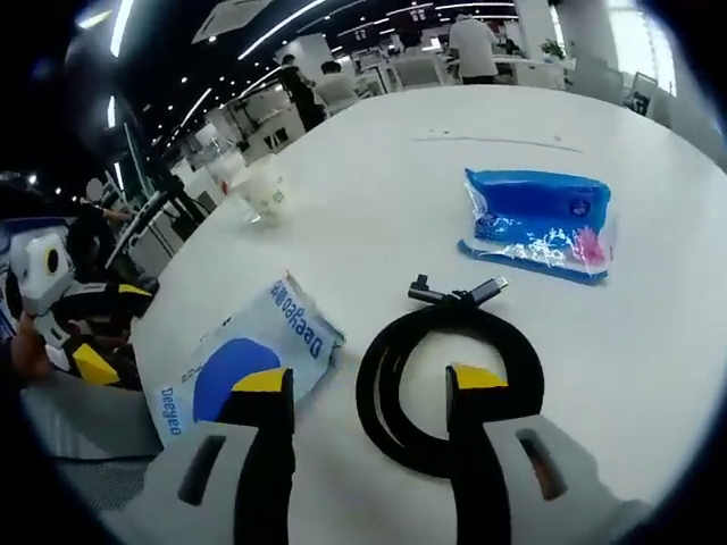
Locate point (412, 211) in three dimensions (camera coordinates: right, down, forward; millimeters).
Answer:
(46, -58, 234)

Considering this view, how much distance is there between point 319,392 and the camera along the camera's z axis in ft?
0.472

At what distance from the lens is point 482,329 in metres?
0.131

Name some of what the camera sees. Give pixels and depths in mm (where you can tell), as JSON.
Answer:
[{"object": "white paper cup", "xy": [264, 193], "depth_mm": 275}, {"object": "wipes pack", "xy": [298, 332], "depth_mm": 166}, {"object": "black coiled cable", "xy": [377, 392]}, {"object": "round white table", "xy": [375, 170], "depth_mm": 325}, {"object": "small blue packet", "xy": [534, 221], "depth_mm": 155}]

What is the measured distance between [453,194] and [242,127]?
5.708 m

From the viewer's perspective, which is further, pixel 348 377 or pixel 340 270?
pixel 340 270

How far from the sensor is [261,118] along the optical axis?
4129 mm

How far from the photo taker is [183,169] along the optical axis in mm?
1946

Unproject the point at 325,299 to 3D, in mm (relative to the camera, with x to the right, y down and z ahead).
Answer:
(-34, 25, 197)

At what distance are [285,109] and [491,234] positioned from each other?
194.60 inches

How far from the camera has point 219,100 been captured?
357.8 centimetres

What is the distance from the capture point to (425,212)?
227 millimetres

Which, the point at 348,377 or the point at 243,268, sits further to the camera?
the point at 243,268

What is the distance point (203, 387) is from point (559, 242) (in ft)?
1.062

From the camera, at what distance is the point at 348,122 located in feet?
2.054

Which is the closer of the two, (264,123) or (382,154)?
(382,154)

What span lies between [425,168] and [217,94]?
233.81 inches

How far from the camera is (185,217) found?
1368 millimetres
